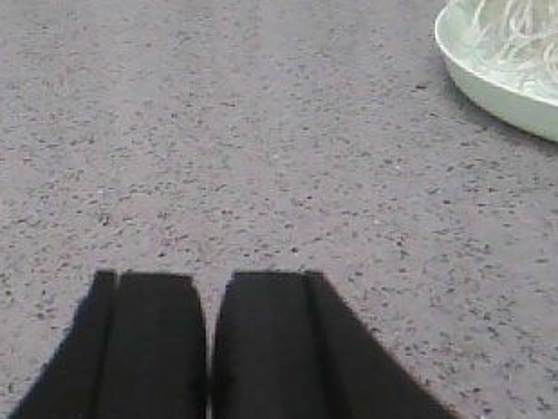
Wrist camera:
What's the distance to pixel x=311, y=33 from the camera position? 0.445 meters
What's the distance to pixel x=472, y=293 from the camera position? 0.255 meters
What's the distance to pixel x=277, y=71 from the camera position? 0.401 meters
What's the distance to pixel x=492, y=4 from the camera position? 0.392 meters
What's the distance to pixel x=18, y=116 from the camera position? 0.367 meters
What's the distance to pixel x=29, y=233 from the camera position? 0.287 meters
